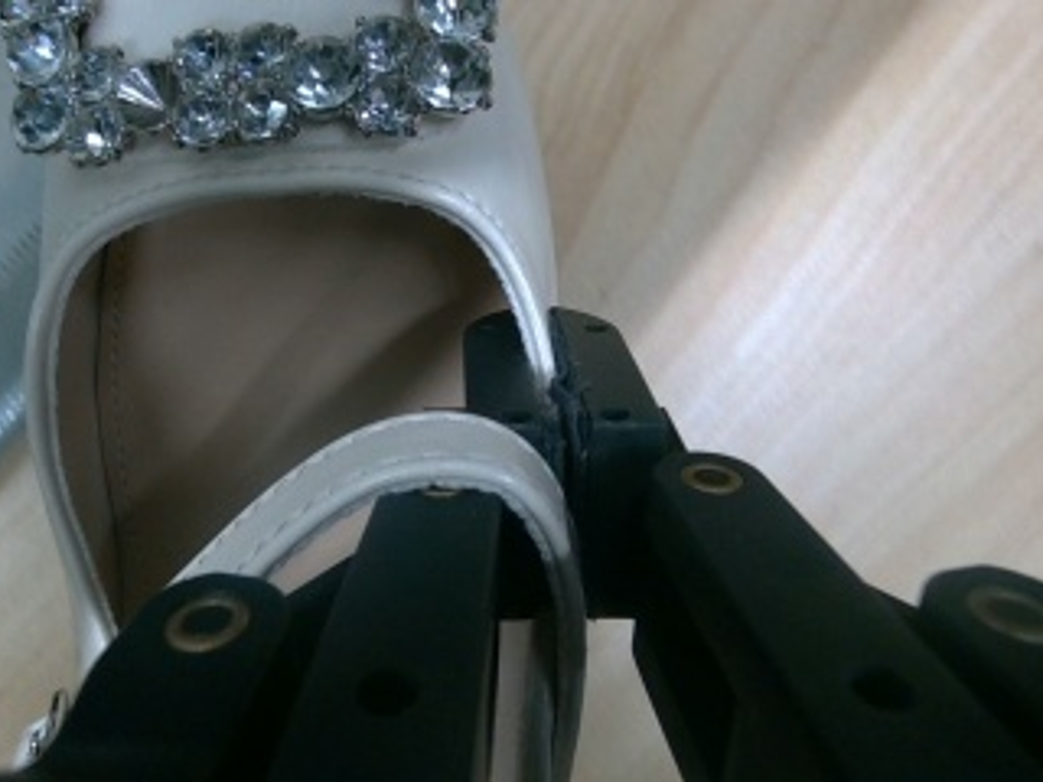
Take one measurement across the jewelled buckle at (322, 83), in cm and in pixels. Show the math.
Real size: about 6.6 cm
Opposite edges: (17, 83), (490, 83)
Size in pixels = 490 - 17 = 473 px
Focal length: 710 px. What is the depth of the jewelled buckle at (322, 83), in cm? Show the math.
Distance from the camera = focal length * real size / size in pixels = 710 * 6.6 / 473 = 9.9 cm
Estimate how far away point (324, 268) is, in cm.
16.2
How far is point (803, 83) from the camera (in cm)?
16.9
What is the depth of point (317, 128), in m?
0.100
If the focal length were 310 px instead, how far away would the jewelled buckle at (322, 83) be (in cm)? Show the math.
Distance from the camera = focal length * real size / size in pixels = 310 * 6.6 / 473 = 4.3 cm
